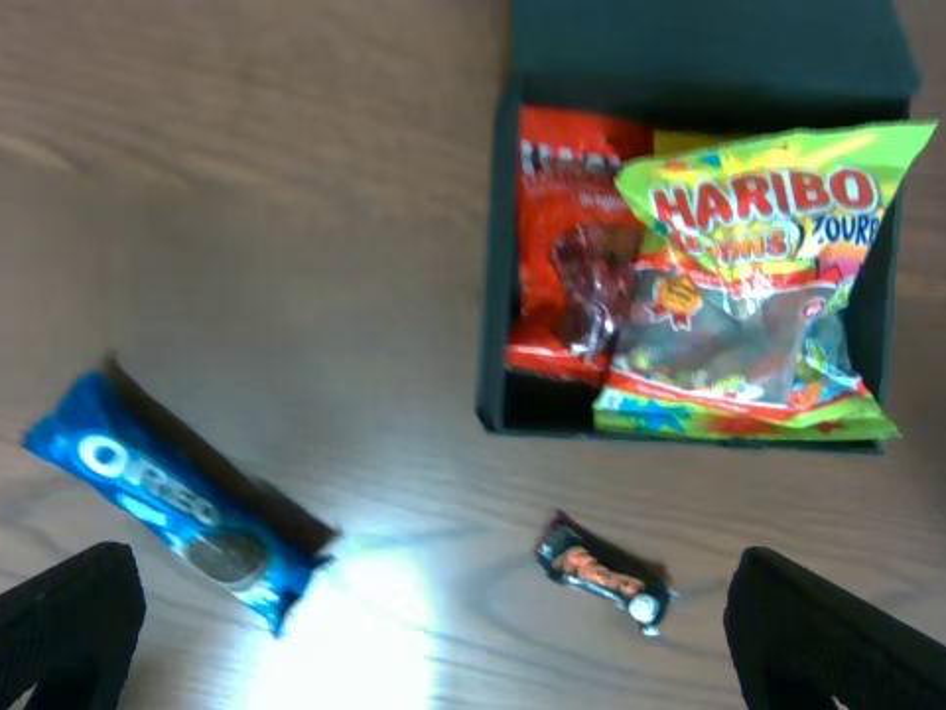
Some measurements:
### Along the camera's left-right direction, which way would the Oreo packet located at (93, 436) have to move to get farther from the lid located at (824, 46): right or left?
left

### If columns are counted from the image's left edge, is the Oreo packet located at (93, 436)'s column number minus the lid's positive or negative?
negative

### Suppose the image is mirrored across its vertical midline. Is the Haribo bag located at (763, 208) then right or left of centre?
left

